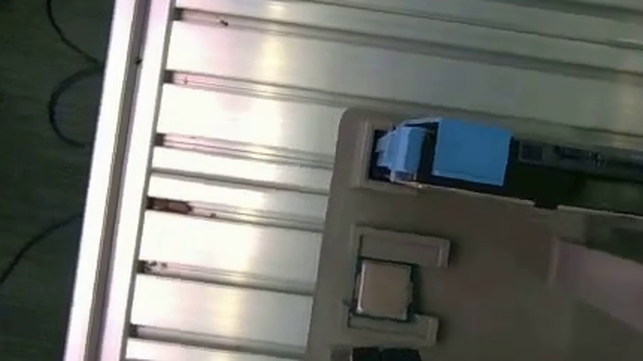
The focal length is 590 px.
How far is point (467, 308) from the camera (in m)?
0.36
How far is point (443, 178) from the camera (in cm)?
21.4
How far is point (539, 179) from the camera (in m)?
0.22
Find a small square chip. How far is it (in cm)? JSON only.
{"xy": [385, 294], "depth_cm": 35.3}
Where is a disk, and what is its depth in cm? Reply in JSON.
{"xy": [534, 173], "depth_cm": 21.7}
